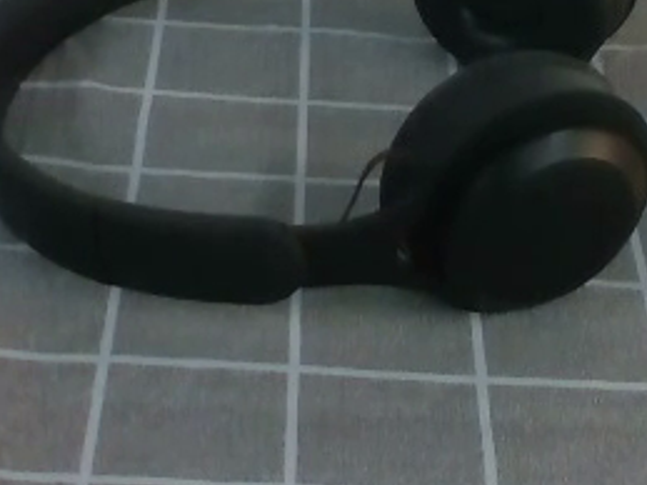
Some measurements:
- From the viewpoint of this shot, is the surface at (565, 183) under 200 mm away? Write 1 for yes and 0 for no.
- 0
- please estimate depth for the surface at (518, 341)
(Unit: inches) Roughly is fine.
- About 16 in from the camera.
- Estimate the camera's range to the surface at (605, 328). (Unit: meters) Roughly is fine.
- Roughly 0.42 m from the viewpoint.
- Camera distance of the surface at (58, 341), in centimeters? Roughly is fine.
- I'd estimate 41 cm.
